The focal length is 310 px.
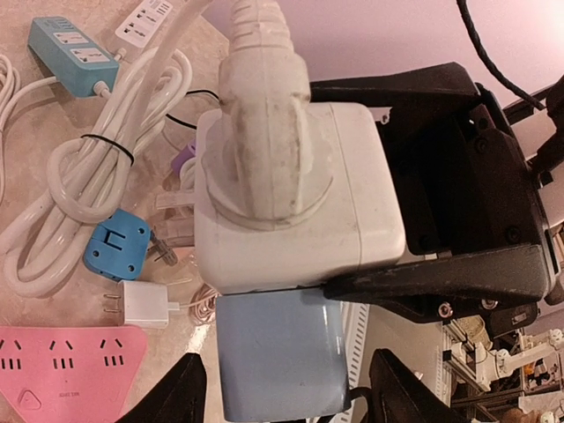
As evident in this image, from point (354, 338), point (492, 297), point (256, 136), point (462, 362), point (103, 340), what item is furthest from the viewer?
point (462, 362)

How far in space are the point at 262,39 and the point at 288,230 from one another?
0.045 m

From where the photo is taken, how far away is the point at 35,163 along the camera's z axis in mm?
232

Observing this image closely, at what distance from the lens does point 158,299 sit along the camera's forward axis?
0.254 metres

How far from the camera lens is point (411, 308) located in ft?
0.361

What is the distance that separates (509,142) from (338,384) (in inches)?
4.53

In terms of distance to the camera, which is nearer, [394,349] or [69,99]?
[69,99]

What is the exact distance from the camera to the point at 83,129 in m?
0.282

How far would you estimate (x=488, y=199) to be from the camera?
0.109 meters

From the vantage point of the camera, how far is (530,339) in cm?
209.5

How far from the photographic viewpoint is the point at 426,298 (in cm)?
11.1

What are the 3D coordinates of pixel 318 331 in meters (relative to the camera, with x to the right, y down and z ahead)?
(0.010, 0.035, 0.086)

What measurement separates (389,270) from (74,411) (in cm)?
22.9

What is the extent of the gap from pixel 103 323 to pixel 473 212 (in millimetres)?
284

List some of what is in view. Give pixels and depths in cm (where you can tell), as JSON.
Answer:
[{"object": "blue power strip", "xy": [70, 53], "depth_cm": 22.6}, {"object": "coiled white cable", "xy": [79, 194]}, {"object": "white cube socket", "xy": [352, 194], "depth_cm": 7.9}, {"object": "blue plug", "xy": [278, 352], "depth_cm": 8.5}, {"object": "white corded plug", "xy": [264, 115], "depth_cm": 5.9}, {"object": "small blue adapter", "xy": [116, 247], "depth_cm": 25.5}]

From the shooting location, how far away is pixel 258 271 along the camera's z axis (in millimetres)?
77

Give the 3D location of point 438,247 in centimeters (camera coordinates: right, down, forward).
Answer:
(7.2, 1.6, 13.2)

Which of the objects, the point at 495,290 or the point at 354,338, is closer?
the point at 495,290
